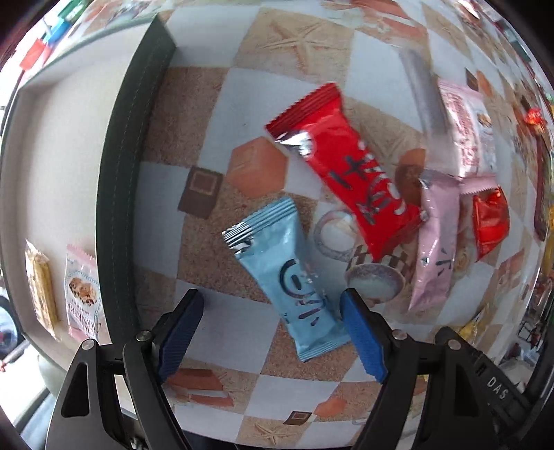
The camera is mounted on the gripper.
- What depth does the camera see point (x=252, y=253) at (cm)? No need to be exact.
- In camera coordinates, point (x=252, y=253) has a depth of 9 cm.
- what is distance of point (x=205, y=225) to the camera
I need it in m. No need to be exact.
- Point (x=205, y=225) appears at a camera distance of 0.10 m.
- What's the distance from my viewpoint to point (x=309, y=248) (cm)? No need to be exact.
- Looking through the camera, point (x=309, y=248) is about 10 cm away.
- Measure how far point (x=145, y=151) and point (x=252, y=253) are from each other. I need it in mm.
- Measured point to point, point (x=145, y=151) and point (x=252, y=253) are 74 mm apart.
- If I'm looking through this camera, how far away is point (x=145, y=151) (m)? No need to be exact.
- Point (x=145, y=151) is at a depth of 0.09 m.
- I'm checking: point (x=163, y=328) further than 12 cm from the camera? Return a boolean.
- False
